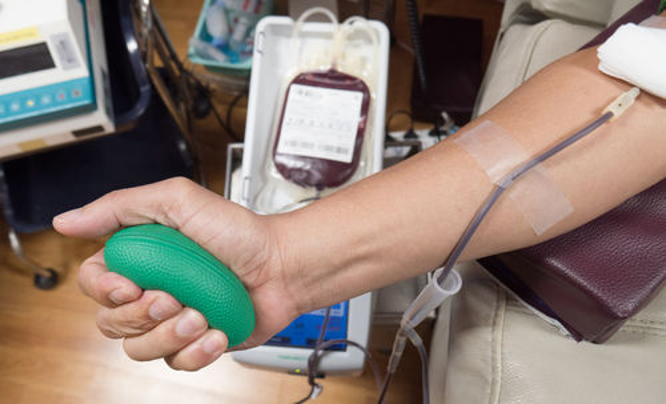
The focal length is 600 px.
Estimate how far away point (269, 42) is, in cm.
62.9
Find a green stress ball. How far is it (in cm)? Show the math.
Location: (183, 275)
Endpoints: (115, 234), (253, 320)
Span in pixels = sqrt((253 - 115)**2 + (320 - 234)**2) = 163 px
Physical span ~ 10.0 cm
Depth = focal length * physical span / span in pixels = 600 * 10.0 / 163 = 36.8 cm
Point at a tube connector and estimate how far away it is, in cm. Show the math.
Location: (430, 298)
Endpoints: (401, 326), (457, 272)
Span in pixels = sqrt((457 - 401)**2 + (326 - 272)**2) = 78 px
Physical span ~ 5.4 cm
Depth = focal length * physical span / span in pixels = 600 * 5.4 / 78 = 41.5 cm
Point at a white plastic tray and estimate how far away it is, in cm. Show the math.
Location: (273, 84)
Endpoints: (241, 203), (370, 22)
Span in pixels = sqrt((370 - 241)**2 + (203 - 22)**2) = 222 px
Physical span ~ 23.2 cm
Depth = focal length * physical span / span in pixels = 600 * 23.2 / 222 = 62.7 cm
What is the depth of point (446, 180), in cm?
41.3
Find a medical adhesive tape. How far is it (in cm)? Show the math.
Location: (528, 186)
Endpoints: (472, 128), (560, 220)
Span in pixels = sqrt((560 - 472)**2 + (220 - 128)**2) = 127 px
Physical span ~ 8.6 cm
Depth = focal length * physical span / span in pixels = 600 * 8.6 / 127 = 40.6 cm
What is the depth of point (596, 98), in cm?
40.4
